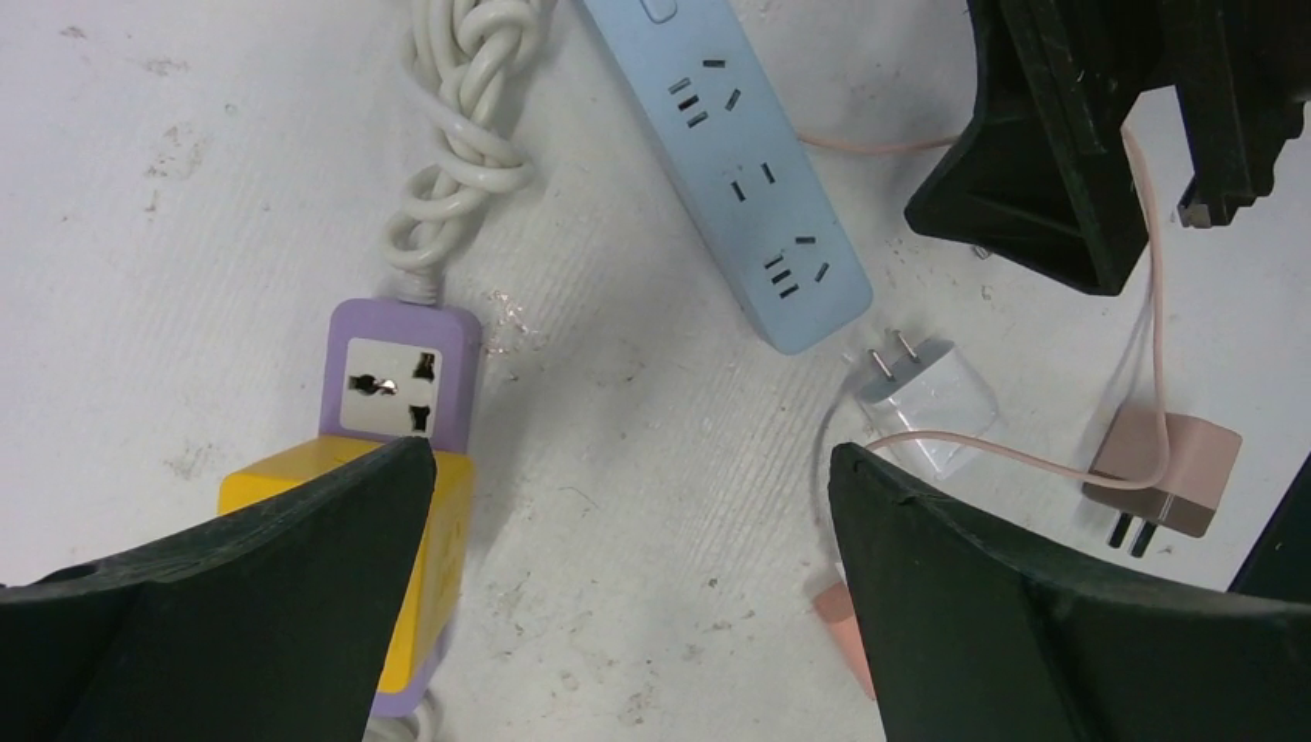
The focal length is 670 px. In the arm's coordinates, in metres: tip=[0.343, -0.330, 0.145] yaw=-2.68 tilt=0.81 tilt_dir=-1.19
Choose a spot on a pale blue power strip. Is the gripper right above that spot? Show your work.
Pale blue power strip: pixel (758, 204)
Where the gripper would land: (617, 394)
Error right in the picture ≈ 0.050 m
Error up in the picture ≈ 0.073 m
Picture right, in the arm's axes = (cos(yaw), sin(yaw)) = (cos(-2.68), sin(-2.68)) = (-0.895, -0.445)
Picture up, in the arm's axes = (-sin(yaw), cos(yaw)) = (0.445, -0.895)
Move = error right × picture right + error up × picture up = 0.050 × (-0.895, -0.445) + 0.073 × (0.445, -0.895) = (-0.012, -0.088) m
Goal = tip + move = (0.343, -0.330) + (-0.012, -0.088) = (0.331, -0.418) m
Distance to move = √((-0.012)² + (-0.088)²) = 0.089 m
Lined up (within 0.02 m)? 0.089 ≥ 0.02, so no
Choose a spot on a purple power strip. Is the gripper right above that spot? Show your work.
Purple power strip: pixel (384, 320)
Where the gripper would land: (617, 394)
Error right in the picture ≈ -0.085 m
Error up in the picture ≈ 0.030 m
Picture right, in the arm's axes = (cos(yaw), sin(yaw)) = (cos(-2.68), sin(-2.68)) = (-0.895, -0.445)
Picture up, in the arm's axes = (-sin(yaw), cos(yaw)) = (0.445, -0.895)
Move = error right × picture right + error up × picture up = -0.085 × (-0.895, -0.445) + 0.030 × (0.445, -0.895) = (0.089, 0.011) m
Goal = tip + move = (0.343, -0.330) + (0.089, 0.011) = (0.432, -0.319) m
Distance to move = √(0.089² + 0.011²) = 0.090 m
Lined up (within 0.02 m)? 0.090 ≥ 0.02, so no
